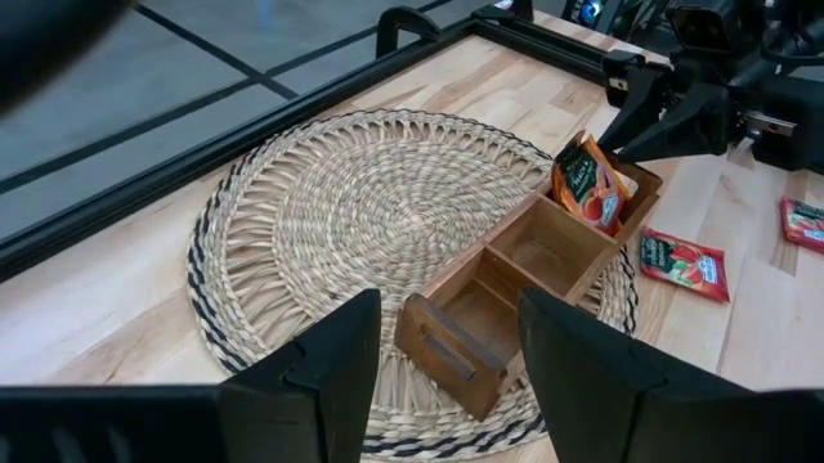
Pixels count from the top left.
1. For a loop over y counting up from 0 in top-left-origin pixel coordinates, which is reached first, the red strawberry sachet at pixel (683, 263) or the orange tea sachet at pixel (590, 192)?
the orange tea sachet
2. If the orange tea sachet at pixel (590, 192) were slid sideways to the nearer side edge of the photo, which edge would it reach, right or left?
right
